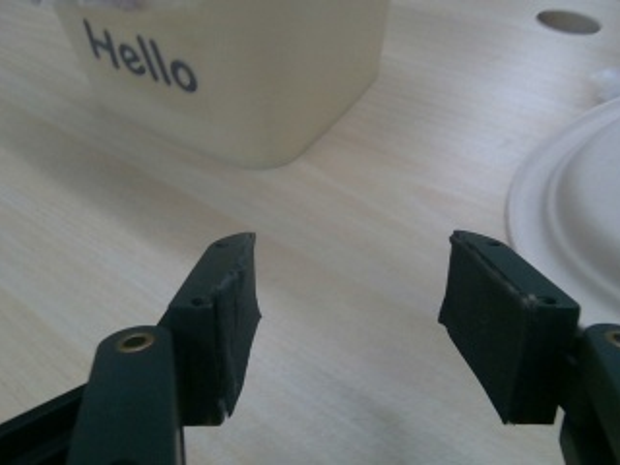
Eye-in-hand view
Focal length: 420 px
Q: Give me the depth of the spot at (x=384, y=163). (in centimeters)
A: 22.0 centimeters
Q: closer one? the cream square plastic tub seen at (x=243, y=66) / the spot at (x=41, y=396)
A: the spot at (x=41, y=396)
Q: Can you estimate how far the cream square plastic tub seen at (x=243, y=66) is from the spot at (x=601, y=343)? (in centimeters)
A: 15.1 centimeters
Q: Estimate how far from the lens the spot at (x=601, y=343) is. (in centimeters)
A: 6.3 centimeters
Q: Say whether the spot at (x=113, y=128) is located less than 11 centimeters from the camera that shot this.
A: no
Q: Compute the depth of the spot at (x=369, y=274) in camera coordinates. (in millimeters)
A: 174 millimeters
